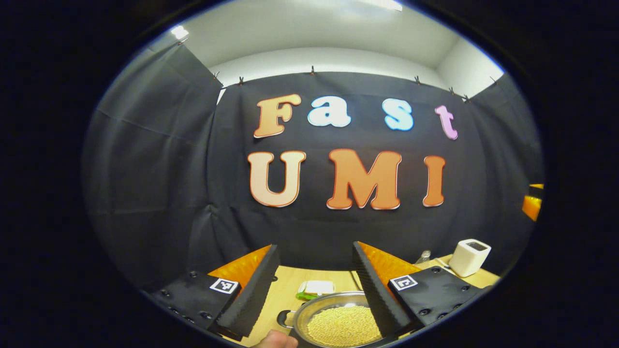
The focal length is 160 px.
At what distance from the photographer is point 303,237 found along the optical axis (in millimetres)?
739

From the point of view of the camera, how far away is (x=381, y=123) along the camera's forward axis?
73.3 cm

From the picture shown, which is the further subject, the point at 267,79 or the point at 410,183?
the point at 267,79

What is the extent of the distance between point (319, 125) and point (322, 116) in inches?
2.68

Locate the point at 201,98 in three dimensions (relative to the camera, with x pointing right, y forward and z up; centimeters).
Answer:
(-76.8, 77.4, 61.5)

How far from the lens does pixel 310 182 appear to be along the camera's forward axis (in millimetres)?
754

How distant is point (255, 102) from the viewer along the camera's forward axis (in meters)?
0.90

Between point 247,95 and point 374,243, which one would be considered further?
point 247,95

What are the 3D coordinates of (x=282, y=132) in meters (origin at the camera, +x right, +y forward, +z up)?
(-0.152, 0.840, 0.270)

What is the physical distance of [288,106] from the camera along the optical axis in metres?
0.85

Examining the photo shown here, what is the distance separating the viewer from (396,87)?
2.473ft

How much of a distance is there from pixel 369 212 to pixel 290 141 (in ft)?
1.91

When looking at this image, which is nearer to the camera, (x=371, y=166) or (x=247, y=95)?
(x=371, y=166)

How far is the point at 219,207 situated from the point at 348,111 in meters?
0.98

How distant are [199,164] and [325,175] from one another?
2.430 feet

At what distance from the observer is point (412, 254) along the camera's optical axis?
1.897ft

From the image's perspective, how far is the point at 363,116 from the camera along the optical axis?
762 millimetres
